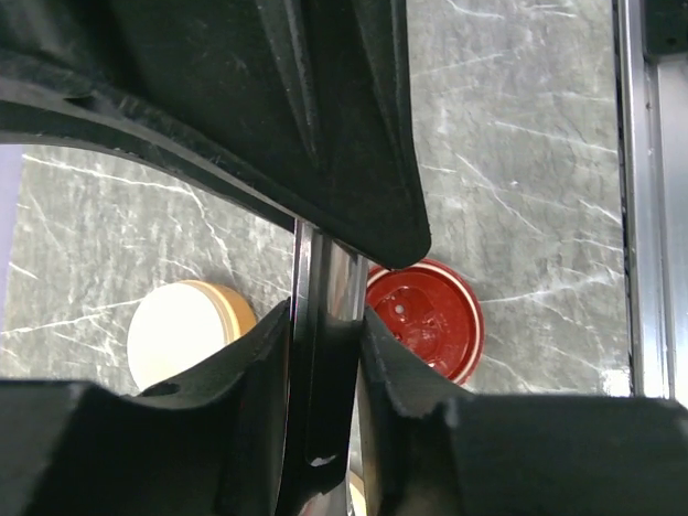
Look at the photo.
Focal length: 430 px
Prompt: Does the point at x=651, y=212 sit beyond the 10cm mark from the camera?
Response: Yes

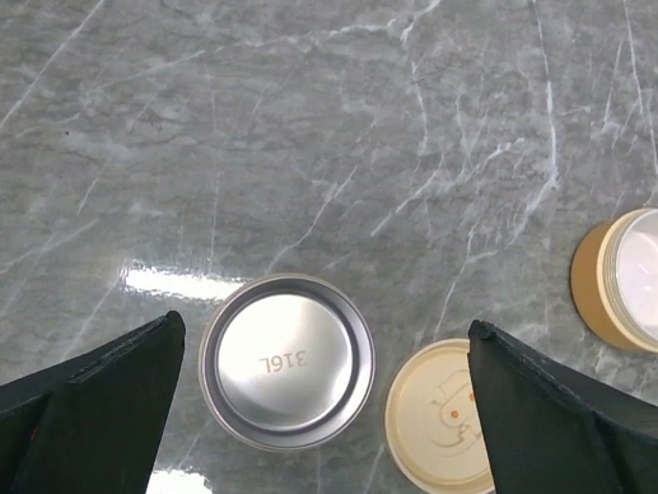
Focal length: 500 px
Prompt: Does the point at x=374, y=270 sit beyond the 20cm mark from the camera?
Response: Yes

